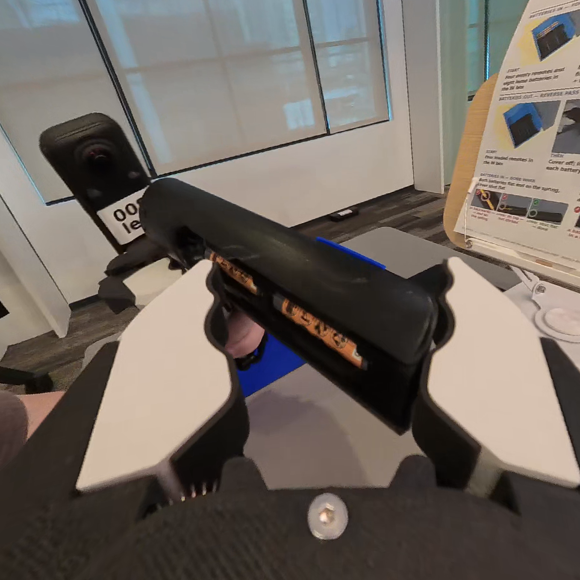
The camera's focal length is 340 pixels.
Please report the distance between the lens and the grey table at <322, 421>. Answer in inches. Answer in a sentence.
That's 17.2 in.

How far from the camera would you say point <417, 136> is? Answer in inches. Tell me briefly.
Somewhere near 129.7 in.

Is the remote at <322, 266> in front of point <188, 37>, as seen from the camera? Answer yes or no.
Yes.

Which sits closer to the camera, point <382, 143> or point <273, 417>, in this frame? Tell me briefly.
Point <273, 417>, I think.

